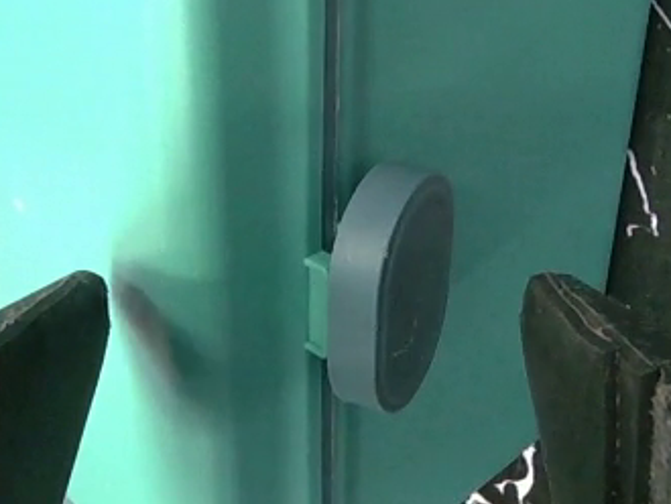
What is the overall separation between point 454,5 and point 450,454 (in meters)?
0.12

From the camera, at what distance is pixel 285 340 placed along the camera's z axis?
15.3 cm

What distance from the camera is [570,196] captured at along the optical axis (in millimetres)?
214

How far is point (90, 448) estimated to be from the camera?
0.20 meters

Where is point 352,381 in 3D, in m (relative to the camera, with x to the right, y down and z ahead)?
(0.003, 0.024, 0.153)

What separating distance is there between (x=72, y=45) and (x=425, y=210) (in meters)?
0.07

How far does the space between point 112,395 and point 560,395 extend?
0.321 ft

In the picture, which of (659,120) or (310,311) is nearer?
(310,311)

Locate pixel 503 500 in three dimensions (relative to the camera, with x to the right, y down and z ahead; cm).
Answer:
(6.7, 9.9, 32.4)

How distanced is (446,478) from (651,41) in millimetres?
133

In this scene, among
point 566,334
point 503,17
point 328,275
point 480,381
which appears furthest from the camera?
point 480,381

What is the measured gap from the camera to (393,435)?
0.630ft

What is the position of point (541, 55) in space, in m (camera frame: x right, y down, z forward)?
(0.048, -0.046, 0.182)

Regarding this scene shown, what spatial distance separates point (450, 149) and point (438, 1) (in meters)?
0.03

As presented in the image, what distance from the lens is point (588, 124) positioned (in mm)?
209

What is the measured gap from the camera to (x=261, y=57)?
128mm

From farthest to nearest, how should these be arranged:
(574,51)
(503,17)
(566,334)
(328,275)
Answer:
(574,51) > (503,17) > (328,275) > (566,334)

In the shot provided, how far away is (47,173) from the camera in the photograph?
16.7cm

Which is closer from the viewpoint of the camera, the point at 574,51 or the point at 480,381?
the point at 574,51

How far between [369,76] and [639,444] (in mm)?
83

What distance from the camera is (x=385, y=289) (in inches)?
5.62

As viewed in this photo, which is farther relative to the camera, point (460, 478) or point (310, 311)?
point (460, 478)

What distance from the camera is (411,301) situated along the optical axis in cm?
15.4
